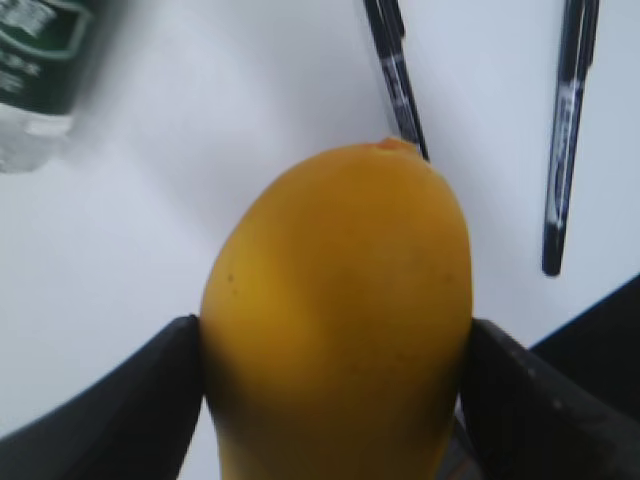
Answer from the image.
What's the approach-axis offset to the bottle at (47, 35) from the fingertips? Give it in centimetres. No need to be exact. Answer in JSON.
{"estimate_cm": 7}

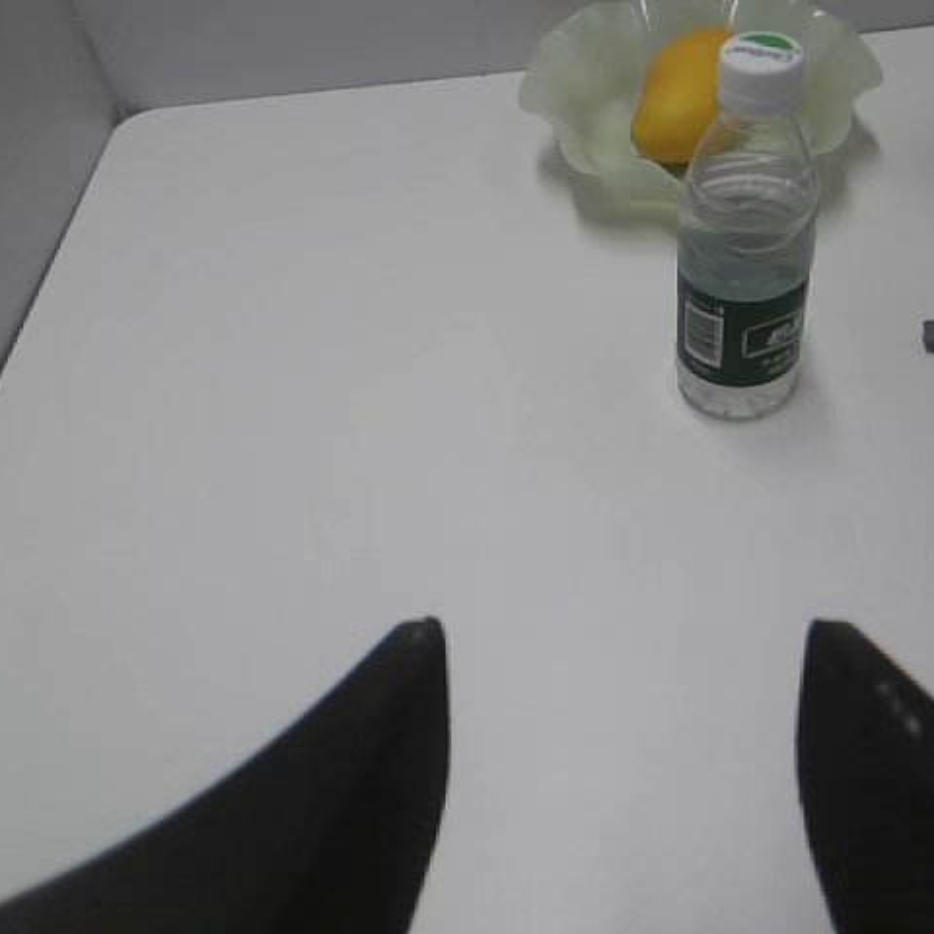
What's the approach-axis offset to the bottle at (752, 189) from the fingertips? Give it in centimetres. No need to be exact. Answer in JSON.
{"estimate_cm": 28}

